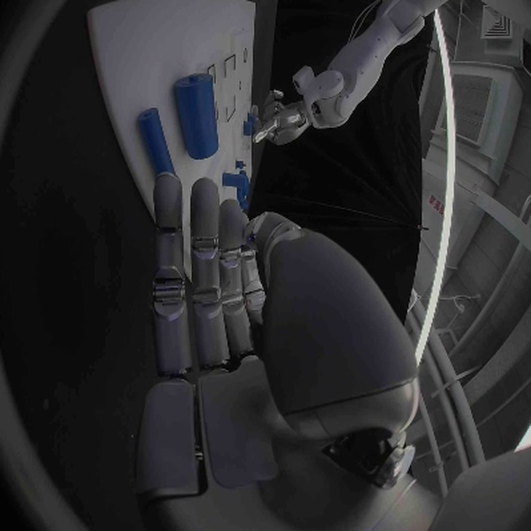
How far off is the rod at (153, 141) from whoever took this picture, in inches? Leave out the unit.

3.4

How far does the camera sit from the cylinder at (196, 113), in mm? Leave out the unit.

124

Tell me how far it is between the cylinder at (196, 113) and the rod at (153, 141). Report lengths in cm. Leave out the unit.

5.4

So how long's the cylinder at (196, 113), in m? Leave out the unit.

0.062

